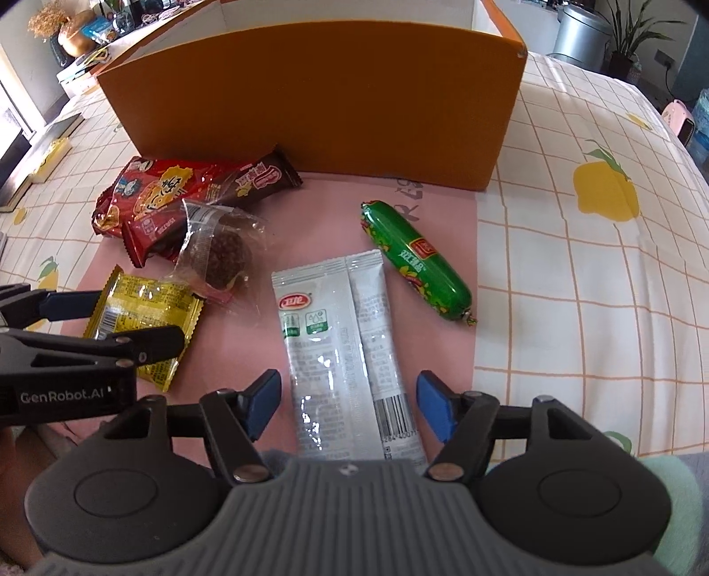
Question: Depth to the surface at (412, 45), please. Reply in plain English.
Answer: The depth of the surface at (412, 45) is 12.9 cm.

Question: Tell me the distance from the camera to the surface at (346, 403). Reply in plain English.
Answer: The surface at (346, 403) appears at a camera distance of 15.1 cm.

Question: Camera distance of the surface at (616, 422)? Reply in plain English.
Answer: In this image, the depth of the surface at (616, 422) is roughly 13.6 cm.

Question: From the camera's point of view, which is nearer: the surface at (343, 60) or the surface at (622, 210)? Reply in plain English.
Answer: When the surface at (343, 60) and the surface at (622, 210) are compared by distance to the camera, the closer is the surface at (343, 60).

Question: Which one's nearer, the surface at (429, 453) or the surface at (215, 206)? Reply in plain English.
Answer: From the camera's viewpoint, the closer of the surface at (429, 453) and the surface at (215, 206) is the surface at (429, 453).

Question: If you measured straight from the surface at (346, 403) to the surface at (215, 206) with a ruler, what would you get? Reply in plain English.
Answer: Between the surface at (346, 403) and the surface at (215, 206), the distance is 13.2 cm.

